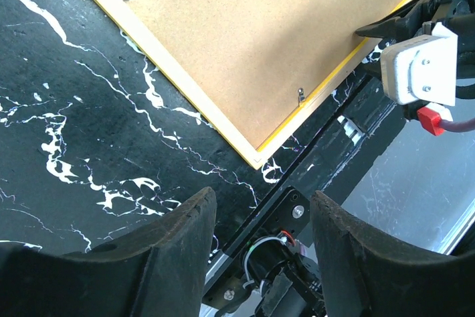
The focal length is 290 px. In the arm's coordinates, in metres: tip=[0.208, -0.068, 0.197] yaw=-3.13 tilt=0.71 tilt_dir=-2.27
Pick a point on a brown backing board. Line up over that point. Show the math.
Brown backing board: pixel (245, 48)
Where the gripper would land: (177, 121)
Error right in the picture ~ 0.073 m
Error up in the picture ~ 0.070 m
Picture right, in the arm's axes = (cos(yaw), sin(yaw)) = (cos(-3.13), sin(-3.13)) = (-1.000, -0.012)
Picture up, in the arm's axes = (-sin(yaw), cos(yaw)) = (0.012, -1.000)
Move = error right * picture right + error up * picture up = 0.073 * (-1.000, -0.012) + 0.070 * (0.012, -1.000) = (-0.072, -0.071) m
New position = tip + move = (0.208, -0.068) + (-0.072, -0.071) = (0.136, -0.139) m
Distance to move = sqrt((-0.072)**2 + (-0.071)**2) = 0.101 m
Lined up before the move (within 0.02 m)? 0.101 >= 0.02, so no
